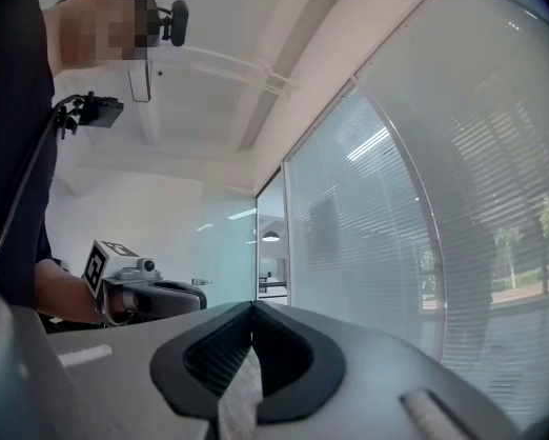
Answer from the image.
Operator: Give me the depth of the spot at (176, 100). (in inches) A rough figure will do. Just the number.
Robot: 64
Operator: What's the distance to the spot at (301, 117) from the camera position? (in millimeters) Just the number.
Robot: 1360
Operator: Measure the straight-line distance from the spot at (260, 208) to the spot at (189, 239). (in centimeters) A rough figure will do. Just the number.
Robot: 103
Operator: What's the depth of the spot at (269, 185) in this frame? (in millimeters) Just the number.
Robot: 2042
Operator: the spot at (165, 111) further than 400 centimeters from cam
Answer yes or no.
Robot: No.
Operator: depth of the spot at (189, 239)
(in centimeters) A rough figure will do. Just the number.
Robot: 167
